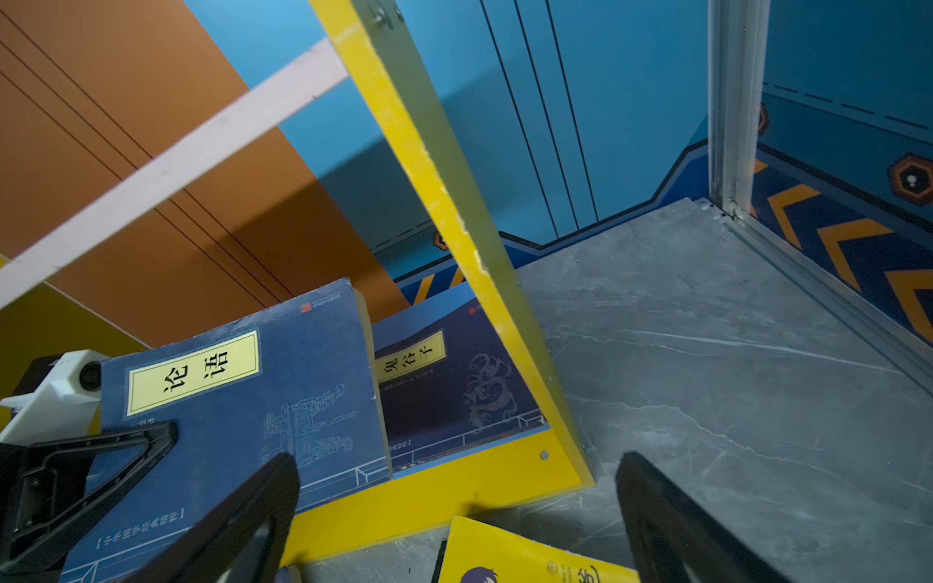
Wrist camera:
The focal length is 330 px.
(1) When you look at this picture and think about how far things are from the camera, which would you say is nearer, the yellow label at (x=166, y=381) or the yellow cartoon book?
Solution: The yellow label.
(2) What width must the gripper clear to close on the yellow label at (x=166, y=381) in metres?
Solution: 0.029 m.
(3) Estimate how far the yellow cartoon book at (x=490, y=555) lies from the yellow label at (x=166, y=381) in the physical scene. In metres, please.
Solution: 0.307 m.
